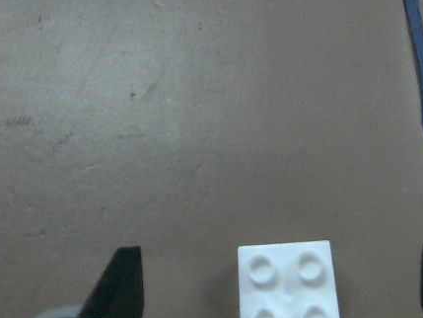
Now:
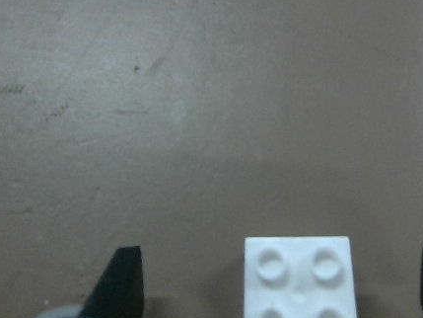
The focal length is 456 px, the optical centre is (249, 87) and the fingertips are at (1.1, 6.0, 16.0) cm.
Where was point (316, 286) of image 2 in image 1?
[302, 286]
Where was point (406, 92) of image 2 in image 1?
[380, 101]
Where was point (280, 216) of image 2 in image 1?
[269, 224]
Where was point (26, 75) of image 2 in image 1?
[31, 107]
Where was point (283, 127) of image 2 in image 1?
[269, 141]
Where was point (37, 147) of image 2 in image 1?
[47, 174]
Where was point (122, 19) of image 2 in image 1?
[116, 49]
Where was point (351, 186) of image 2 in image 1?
[332, 192]
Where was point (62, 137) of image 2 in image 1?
[69, 163]
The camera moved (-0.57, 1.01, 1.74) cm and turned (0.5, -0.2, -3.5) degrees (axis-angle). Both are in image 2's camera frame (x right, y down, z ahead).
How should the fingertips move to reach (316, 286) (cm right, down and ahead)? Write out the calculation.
In image 1: (302, 286)
Lens distortion: small
With the camera's turn undone = (302, 286) rotated by (-0.5, 0.2, 3.5) degrees = (291, 294)
Disparity in x = 291 − 316 = -25 px
Pixels from centre = 291 − 249 = 42 px
Depth = (focal length × move right − pixels from centre × move ahead) ÷ disparity = (456 × (-0.57) − 42 × 1.74) ÷ (-25) = (-259.92 − 73.08) ÷ (-25) = -333 ÷ (-25) = 13.3 cm
Right of the camera = (x − centre x) × depth ÷ focal length = (316 − 249) × 13.3 ÷ 456 = 2.0 cm
Down from the camera = (y − centre y) × depth ÷ focal length = (286 − 87) × 13.3 ÷ 456 = 5.8 cm
Offset = (right, down, depth) − fingertips = (2.0, 5.8, 13.3) − (1.1, 6.0, 16.0) = (0.9, -0.2, -2.7) cm
Between the fingers? maybe
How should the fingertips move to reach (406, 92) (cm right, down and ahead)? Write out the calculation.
In image 1: (380, 101)
Lens distortion: small
With the camera's turn undone = (380, 101) rotated by (-0.5, 0.2, 3.5) degrees = (381, 113)
Disparity in x = 381 − 406 = -25 px
Pixels from centre = 381 − 249 = 132 px
Depth = (focal length × move right − pixels from centre × move ahead) ÷ disparity = (456 × (-0.57) − 132 × 1.74) ÷ (-25) = (-259.92 − 229.68) ÷ (-25) = -489.6 ÷ (-25) = 19.6 cm
Right of the camera = (x − centre x) × depth ÷ focal length = (406 − 249) × 19.6 ÷ 456 = 6.7 cm
Down from the camera = (y − centre y) × depth ÷ focal length = (92 − 87) × 19.6 ÷ 456 = 0.2 cm
Offset = (right, down, depth) − fingertips = (6.7, 0.2, 19.6) − (1.1, 6.0, 16.0) = (5.6, -5.8, 3.6) cm
Between the fingers? no
